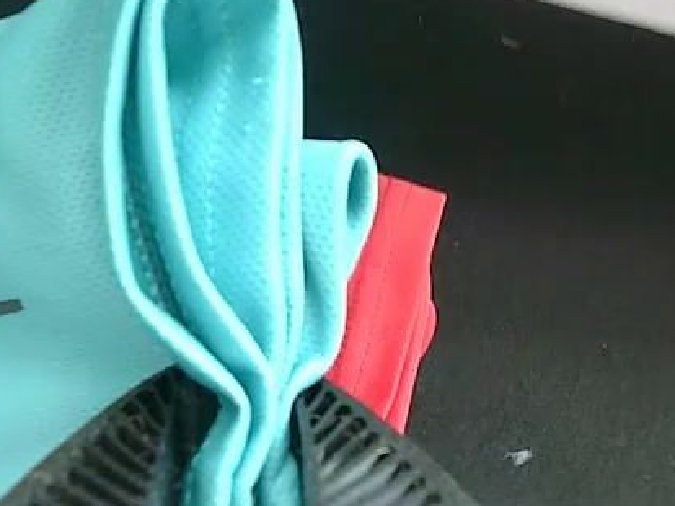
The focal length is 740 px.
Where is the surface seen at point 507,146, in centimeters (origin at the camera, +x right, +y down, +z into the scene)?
(6.8, -4.3, 30.9)

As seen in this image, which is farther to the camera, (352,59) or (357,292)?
(352,59)

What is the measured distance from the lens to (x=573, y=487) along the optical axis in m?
0.28

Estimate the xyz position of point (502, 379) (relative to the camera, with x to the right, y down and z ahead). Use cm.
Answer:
(6.0, 4.6, 27.7)

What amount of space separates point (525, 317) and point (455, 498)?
20.0cm

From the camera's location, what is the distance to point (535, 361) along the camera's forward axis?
28.5 centimetres

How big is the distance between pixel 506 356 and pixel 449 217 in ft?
0.18

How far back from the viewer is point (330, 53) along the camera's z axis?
0.944 feet

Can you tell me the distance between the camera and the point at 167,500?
0.10 metres

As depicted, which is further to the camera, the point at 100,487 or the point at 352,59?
the point at 352,59

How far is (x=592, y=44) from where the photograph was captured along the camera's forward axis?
344mm

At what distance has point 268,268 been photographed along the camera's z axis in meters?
0.12

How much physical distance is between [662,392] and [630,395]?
0.63 inches

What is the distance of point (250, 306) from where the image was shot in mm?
118

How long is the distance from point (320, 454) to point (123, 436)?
29 millimetres

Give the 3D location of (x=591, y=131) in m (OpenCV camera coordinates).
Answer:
(0.107, -0.052, 0.329)

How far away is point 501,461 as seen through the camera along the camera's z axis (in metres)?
0.27

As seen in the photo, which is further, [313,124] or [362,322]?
[313,124]

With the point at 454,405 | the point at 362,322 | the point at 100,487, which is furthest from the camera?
the point at 454,405

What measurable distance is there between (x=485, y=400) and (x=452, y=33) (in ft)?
0.49

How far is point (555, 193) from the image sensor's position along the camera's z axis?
1.023ft

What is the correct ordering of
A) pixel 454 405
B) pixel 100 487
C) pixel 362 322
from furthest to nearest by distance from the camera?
pixel 454 405, pixel 362 322, pixel 100 487

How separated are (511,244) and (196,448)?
0.20 meters
